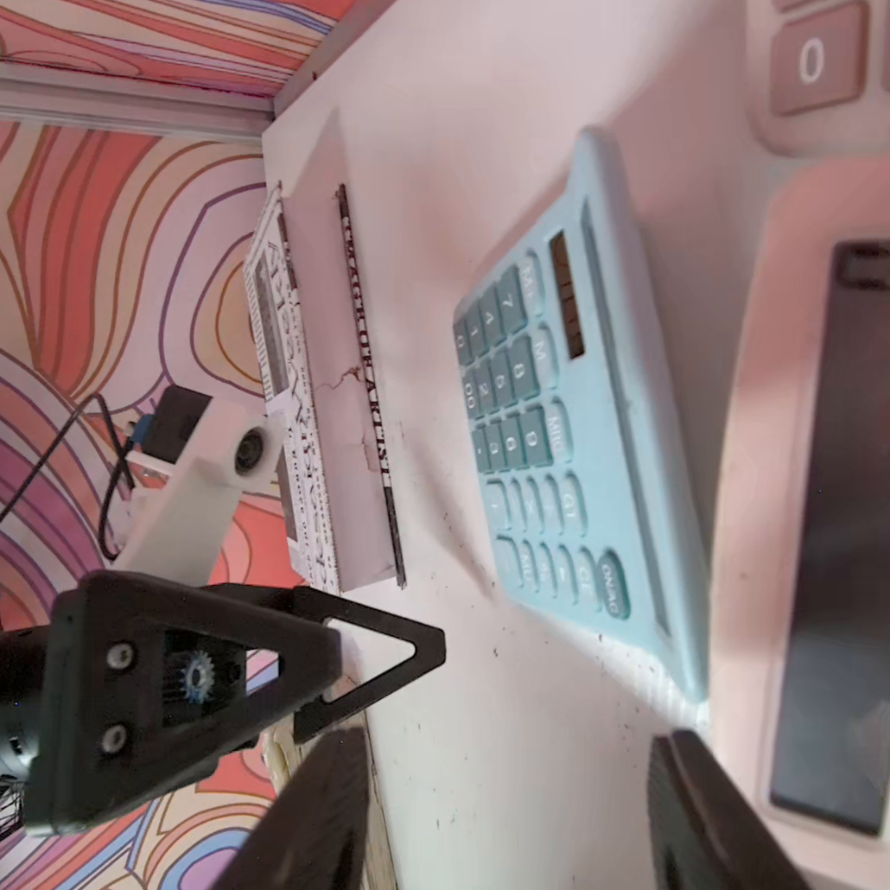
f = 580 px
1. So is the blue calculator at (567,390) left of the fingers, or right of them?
right
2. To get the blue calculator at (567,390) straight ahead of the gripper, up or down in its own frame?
up
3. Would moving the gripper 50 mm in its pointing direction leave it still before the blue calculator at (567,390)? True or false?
true
